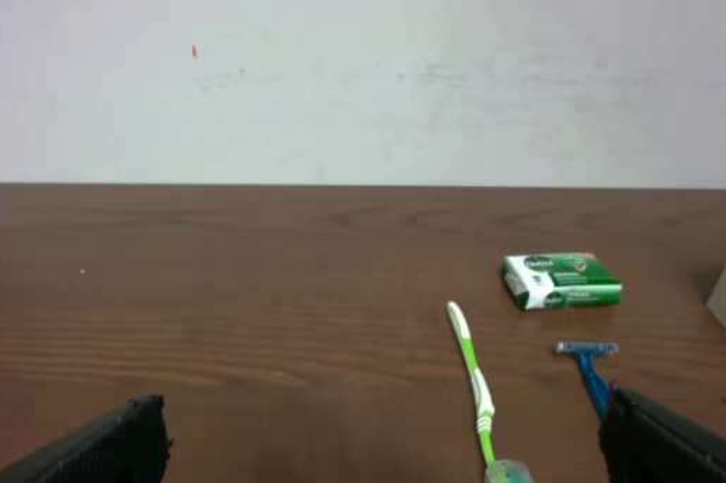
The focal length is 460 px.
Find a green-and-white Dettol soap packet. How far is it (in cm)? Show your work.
Location: (561, 280)
Opposite edges: (506, 283), (614, 277)
Apparent span = sqrt((614 - 506)**2 + (283 - 277)**2) = 108 px
Actual span ~ 9.3 cm
Distance from the camera = focal length * actual span / apparent span = 460 * 9.3 / 108 = 39.6 cm
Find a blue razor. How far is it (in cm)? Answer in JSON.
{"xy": [586, 351], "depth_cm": 33.9}
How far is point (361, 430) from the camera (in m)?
0.287
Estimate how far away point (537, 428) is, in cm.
28.9
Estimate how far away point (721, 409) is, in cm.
30.5
